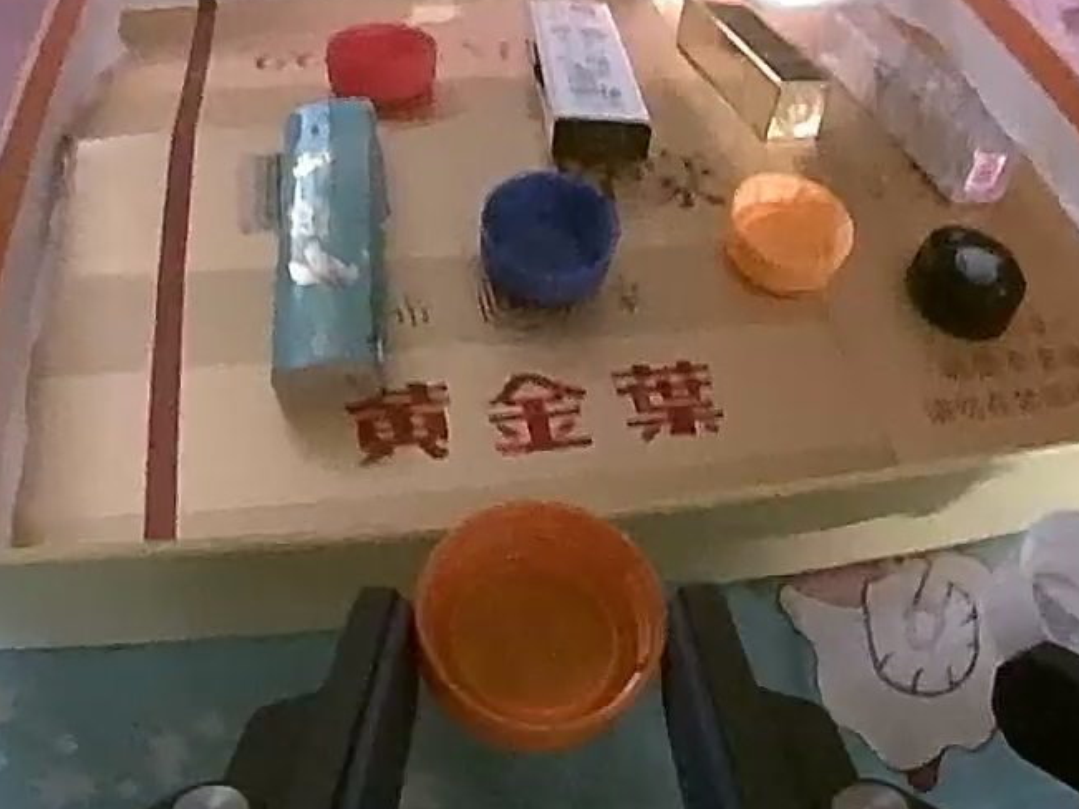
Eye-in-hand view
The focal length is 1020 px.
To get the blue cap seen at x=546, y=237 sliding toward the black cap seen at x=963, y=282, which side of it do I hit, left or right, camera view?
left

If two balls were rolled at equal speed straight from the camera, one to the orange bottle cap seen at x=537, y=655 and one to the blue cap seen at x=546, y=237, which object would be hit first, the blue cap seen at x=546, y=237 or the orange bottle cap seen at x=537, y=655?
the orange bottle cap

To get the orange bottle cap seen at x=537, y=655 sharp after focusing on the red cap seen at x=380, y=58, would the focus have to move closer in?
yes

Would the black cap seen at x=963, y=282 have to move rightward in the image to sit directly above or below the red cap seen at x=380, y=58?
no

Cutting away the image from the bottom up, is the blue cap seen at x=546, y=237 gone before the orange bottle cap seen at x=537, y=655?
no

